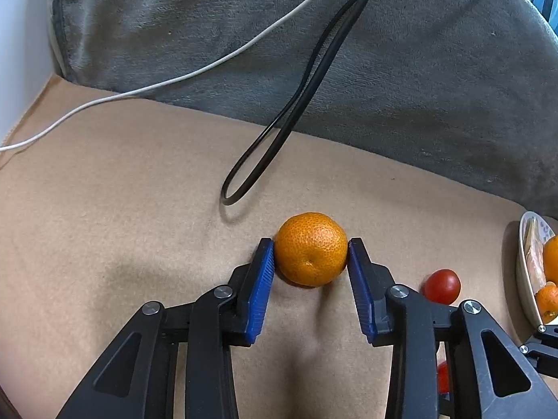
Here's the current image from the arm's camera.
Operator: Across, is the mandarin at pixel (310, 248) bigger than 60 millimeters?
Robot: nope
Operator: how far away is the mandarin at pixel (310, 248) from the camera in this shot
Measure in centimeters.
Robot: 10.6 centimeters
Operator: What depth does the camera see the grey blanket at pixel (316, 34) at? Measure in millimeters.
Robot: 131 millimeters
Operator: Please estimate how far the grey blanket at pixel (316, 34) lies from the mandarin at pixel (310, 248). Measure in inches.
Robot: 4.8 inches
